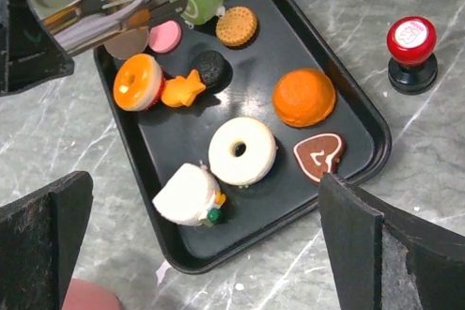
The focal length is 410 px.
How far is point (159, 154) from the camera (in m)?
0.466
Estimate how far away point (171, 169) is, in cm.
45.2
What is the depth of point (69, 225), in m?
0.128
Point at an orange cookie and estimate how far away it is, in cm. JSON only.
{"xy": [236, 28], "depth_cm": 46.1}
